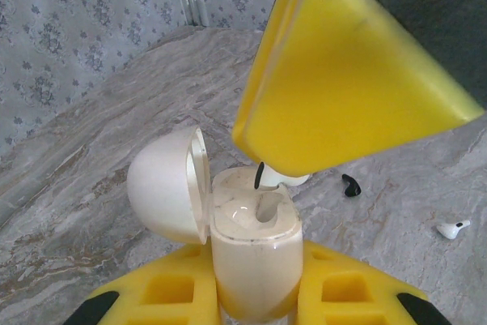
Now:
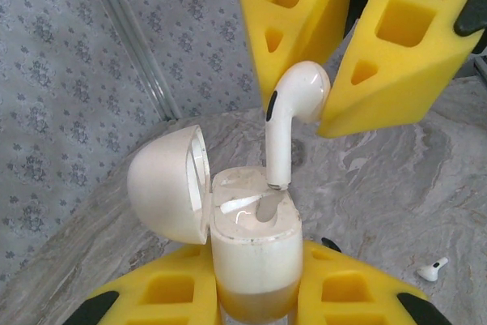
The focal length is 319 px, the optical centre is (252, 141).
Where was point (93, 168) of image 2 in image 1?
[110, 56]
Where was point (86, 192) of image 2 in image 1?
[100, 78]
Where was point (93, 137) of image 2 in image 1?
[115, 22]
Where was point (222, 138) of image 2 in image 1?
[251, 55]
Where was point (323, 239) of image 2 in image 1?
[343, 175]
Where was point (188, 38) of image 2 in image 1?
out of view
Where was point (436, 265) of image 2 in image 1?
[459, 225]
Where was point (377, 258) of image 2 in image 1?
[396, 205]
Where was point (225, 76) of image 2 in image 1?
out of view
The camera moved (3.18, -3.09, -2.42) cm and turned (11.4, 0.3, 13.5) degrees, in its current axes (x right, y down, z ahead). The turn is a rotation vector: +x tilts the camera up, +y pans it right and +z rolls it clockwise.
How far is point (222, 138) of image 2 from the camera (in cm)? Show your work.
Same point in image 1: (251, 55)
Lens distortion: small
Corrected for the turn = (251, 55) rotated by (-11.4, -0.3, -13.5) degrees = (237, 123)
Shift in x = 237 - 222 = 15 px
Pixels from centre = 237 - 252 = -15 px
Depth = (focal length × move right - pixels from centre × move ahead) / shift = (319 × 3.18 - (-15) × (-2.42)) / 15 = (1014.42 - 36.3) / 15 = 978.12 / 15 = 65.2 cm
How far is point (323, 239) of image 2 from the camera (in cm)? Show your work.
Same point in image 1: (343, 175)
Lens distortion: small
Corrected for the turn = (343, 175) rotated by (-11.4, -0.3, -13.5) degrees = (358, 217)
Shift in x = 358 - 323 = 35 px
Pixels from centre = 358 - 252 = 106 px
Depth = (focal length × move right - pixels from centre × move ahead) / shift = (319 × 3.18 - 106 × (-2.42)) / 35 = (1014.42 - (-256.52)) / 35 = 1270.94 / 35 = 36.3 cm
